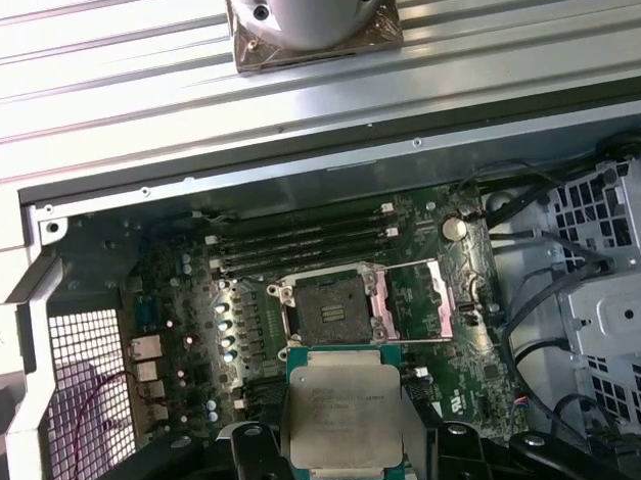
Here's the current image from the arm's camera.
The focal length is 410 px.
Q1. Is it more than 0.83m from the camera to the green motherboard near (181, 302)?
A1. Nope

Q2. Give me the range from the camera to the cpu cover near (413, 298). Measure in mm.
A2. Approximately 341mm

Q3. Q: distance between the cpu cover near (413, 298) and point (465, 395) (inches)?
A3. Approximately 3.6in

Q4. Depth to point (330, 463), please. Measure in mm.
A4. Approximately 153mm

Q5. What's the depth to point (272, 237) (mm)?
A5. Approximately 347mm

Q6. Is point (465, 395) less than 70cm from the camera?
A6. Yep

